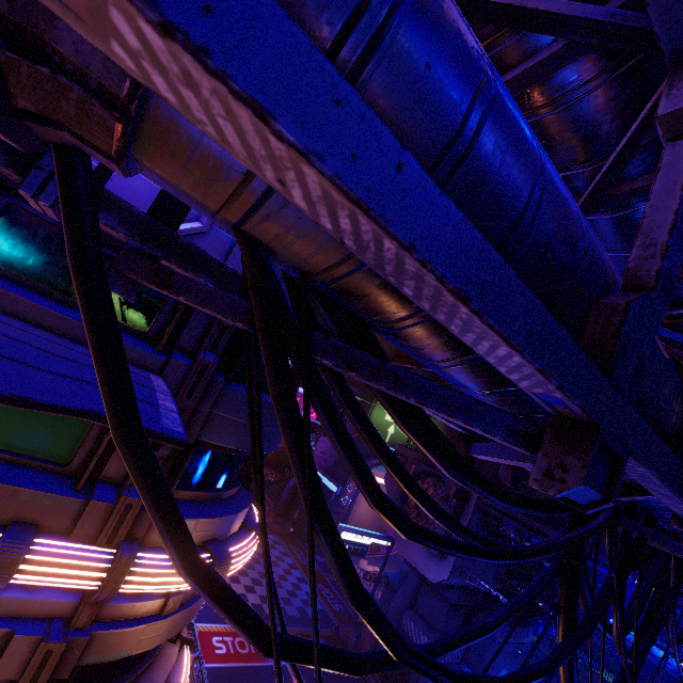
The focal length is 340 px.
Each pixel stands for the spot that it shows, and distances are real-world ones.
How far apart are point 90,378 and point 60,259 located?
4342 millimetres

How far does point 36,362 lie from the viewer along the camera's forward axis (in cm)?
348

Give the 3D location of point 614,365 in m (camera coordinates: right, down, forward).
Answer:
(1.20, 0.11, 1.51)

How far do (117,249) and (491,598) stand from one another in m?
32.5

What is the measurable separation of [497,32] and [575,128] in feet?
3.53

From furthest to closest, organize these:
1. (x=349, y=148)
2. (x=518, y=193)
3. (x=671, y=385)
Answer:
(x=671, y=385) > (x=518, y=193) > (x=349, y=148)

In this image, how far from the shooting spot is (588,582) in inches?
178

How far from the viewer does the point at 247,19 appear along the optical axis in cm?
57

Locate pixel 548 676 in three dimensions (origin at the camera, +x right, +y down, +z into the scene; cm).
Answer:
(208, 338, 345)

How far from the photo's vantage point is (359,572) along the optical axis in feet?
115

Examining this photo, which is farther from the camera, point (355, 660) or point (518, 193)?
point (355, 660)

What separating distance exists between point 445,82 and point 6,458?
8825mm

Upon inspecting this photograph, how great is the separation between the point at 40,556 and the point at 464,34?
8.66 metres

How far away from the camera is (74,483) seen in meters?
6.70

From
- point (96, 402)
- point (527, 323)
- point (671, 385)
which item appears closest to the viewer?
point (527, 323)

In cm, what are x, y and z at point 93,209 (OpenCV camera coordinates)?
(-107, -57, 148)

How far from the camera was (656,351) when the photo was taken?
8.11 feet

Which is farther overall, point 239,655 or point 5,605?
point 239,655

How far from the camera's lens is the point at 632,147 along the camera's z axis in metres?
2.72

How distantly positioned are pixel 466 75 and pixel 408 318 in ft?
3.32

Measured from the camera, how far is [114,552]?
6.54 meters

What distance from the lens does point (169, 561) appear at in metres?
7.04

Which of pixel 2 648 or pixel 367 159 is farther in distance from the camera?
pixel 2 648
